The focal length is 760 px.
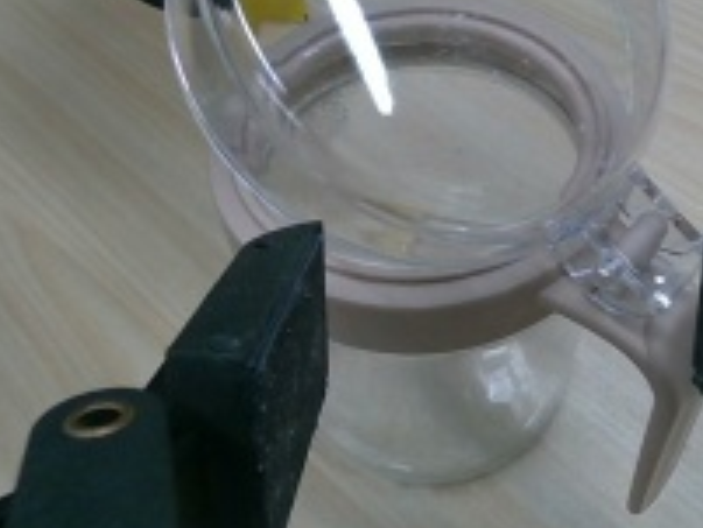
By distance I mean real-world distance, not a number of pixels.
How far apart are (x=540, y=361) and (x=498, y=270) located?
9.9 cm

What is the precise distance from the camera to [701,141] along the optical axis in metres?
0.253

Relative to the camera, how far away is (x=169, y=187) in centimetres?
26.8

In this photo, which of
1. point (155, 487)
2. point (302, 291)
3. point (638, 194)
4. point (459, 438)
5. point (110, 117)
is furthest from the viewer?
point (110, 117)

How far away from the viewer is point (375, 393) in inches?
8.51

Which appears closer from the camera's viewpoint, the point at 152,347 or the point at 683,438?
the point at 683,438

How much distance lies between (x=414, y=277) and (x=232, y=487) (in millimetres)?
59

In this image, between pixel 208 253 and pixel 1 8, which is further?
pixel 1 8

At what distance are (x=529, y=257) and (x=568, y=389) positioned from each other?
0.323 ft

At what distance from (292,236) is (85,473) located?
4.1cm

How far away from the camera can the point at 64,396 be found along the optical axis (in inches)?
8.98

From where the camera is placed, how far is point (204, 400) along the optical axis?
7.2cm

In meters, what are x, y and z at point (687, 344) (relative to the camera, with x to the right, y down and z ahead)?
(0.045, 0.011, 0.098)

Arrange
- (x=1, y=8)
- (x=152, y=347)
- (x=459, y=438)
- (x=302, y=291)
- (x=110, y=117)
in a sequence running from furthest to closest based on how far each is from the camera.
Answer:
1. (x=1, y=8)
2. (x=110, y=117)
3. (x=152, y=347)
4. (x=459, y=438)
5. (x=302, y=291)

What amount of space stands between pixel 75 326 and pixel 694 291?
189mm

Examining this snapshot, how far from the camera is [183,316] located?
0.238m

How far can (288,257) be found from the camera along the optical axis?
0.091 meters

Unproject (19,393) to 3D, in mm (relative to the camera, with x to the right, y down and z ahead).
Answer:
(-93, 37, 230)

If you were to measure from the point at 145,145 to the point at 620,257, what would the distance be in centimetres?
20.2

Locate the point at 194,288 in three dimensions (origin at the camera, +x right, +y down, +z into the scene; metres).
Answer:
(-0.048, 0.007, 0.243)

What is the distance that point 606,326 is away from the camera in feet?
0.364

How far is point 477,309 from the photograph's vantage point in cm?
12.5

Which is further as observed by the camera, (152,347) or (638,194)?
(152,347)
